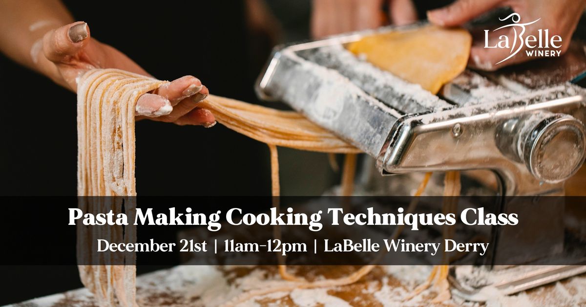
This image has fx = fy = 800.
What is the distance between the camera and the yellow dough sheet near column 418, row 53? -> Approx. 76.3 centimeters
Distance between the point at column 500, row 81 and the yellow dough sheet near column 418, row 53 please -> Approx. 8.9 centimeters
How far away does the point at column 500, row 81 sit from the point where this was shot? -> Approx. 71.1 centimeters
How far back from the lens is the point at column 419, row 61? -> Approx. 74.9 centimeters
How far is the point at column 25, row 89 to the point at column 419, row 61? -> Approx. 41.9 centimeters
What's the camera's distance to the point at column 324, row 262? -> Approx. 79.0 centimeters
